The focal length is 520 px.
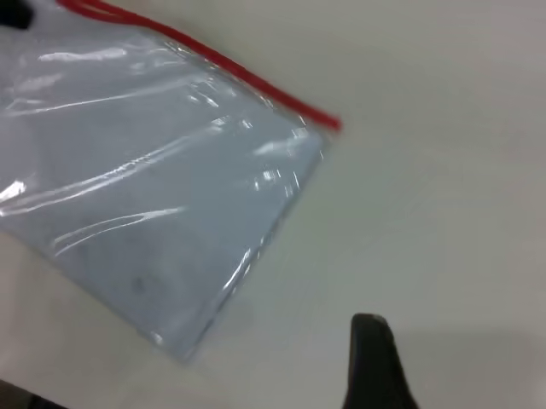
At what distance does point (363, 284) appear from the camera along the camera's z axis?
0.404 m

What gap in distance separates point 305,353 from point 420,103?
0.221 metres

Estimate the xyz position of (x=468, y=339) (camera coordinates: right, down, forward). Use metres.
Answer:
(0.146, 0.096, 0.382)

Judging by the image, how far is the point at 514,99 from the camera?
41.5 cm

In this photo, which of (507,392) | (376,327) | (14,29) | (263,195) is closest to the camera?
(376,327)

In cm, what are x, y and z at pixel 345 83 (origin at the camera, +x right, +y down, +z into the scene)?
(6.5, -10.6, 44.2)

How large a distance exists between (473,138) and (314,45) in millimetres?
155

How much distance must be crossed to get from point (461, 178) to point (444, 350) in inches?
5.21

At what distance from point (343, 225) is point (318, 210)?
0.92 inches

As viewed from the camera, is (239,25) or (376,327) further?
(239,25)

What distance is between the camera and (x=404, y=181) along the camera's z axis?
0.416 metres

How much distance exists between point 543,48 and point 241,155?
258 mm

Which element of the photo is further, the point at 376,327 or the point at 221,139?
the point at 221,139

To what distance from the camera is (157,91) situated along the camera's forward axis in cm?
47.0

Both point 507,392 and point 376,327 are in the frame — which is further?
point 507,392

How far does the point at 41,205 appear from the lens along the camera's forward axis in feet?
1.533

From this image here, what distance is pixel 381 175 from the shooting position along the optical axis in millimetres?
420

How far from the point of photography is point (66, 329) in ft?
1.437

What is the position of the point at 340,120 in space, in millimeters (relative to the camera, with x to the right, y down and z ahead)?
(61, -74, 436)

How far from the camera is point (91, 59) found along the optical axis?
48.8cm

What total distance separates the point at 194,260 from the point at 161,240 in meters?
0.034

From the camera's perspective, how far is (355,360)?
103mm

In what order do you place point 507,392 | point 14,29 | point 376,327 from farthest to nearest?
point 14,29
point 507,392
point 376,327
